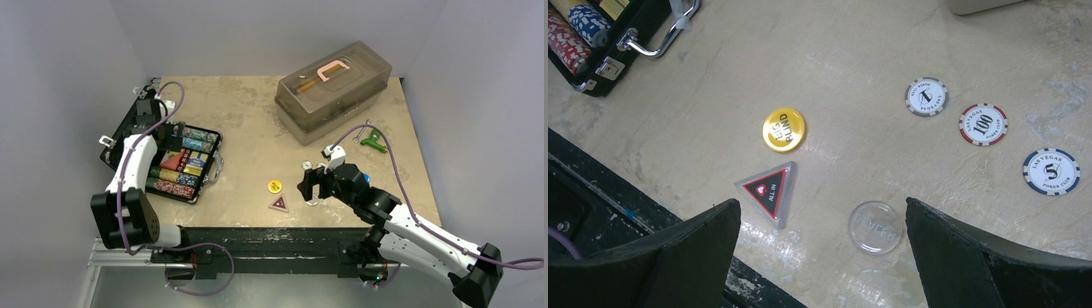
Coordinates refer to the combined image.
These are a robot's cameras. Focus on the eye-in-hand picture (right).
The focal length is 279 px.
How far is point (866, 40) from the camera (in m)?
0.299
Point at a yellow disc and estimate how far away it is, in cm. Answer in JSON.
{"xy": [783, 130], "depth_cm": 30.3}
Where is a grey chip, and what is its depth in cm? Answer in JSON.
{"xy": [926, 96], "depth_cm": 26.9}
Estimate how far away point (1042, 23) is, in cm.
25.4
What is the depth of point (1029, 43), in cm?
25.4
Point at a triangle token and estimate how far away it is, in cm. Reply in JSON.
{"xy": [769, 191], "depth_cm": 29.2}
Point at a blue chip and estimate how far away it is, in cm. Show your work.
Pixel: (1051, 171)
Edge pixels: (1051, 148), (1051, 195)
Apparent size = 195 - 148 = 47 px
Real size ≈ 4.0 cm
Distance from the camera = focal length × real size / apparent size = 279 × 4.0 / 47 = 23.7 cm
